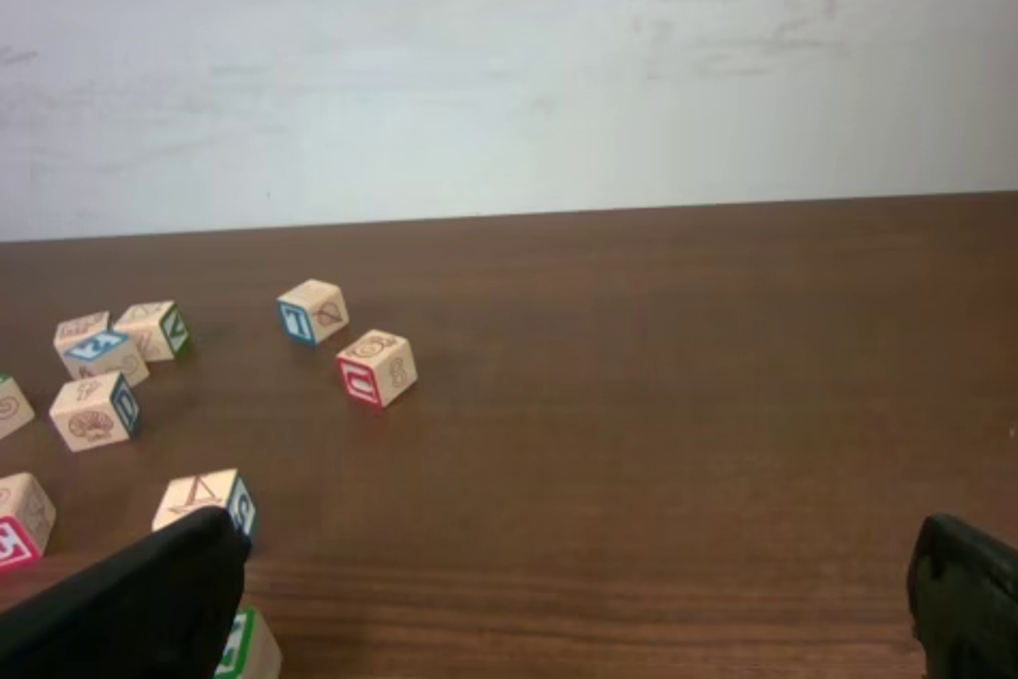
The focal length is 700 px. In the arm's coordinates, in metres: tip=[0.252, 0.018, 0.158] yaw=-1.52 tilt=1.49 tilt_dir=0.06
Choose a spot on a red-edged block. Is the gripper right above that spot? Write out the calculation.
Red-edged block: pixel (1, 519)
Going straight down, the gripper lands: below the image
Gap right in the image ≈ -0.272 m
Gap up in the image ≈ 0.151 m
Image right, in the arm's axes = (cos(yaw), sin(yaw)) = (cos(-1.52), sin(-1.52)) = (0.051, -0.999)
Image up, in the arm's axes = (-sin(yaw), cos(yaw)) = (0.999, 0.051)
Move = gap right · image right + gap up · image up = -0.272 · (0.051, -0.999) + 0.151 · (0.999, 0.051) = (0.137, 0.279) m
New position = tip + move = (0.252, 0.018) + (0.137, 0.279) = (0.389, 0.297) m
Length of the move = √(0.137² + 0.279²) = 0.311 m
Lined up (within 0.02 m)? 0.311 ≥ 0.02, so no
